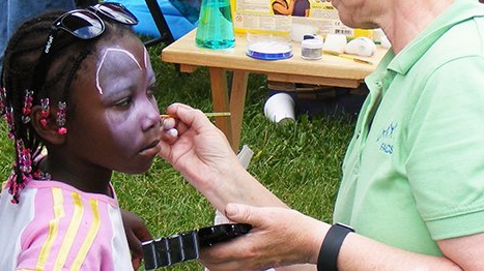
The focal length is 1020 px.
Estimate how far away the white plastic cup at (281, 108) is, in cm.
465.6
